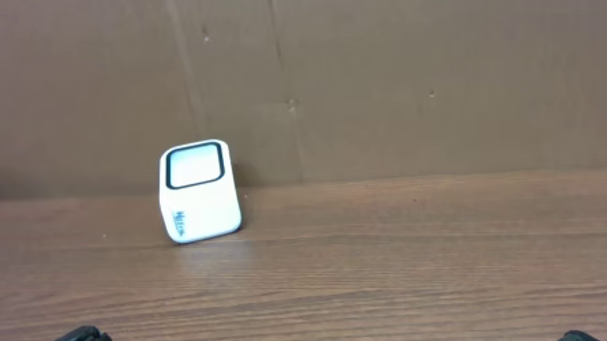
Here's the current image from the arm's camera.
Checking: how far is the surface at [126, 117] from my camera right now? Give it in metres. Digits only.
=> 0.703
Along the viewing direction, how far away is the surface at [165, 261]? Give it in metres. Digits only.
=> 0.519
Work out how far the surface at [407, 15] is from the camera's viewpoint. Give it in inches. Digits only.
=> 21.4
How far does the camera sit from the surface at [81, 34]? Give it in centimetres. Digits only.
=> 66.6
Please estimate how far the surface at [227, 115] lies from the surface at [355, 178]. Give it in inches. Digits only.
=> 8.1
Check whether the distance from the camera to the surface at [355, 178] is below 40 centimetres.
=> No.
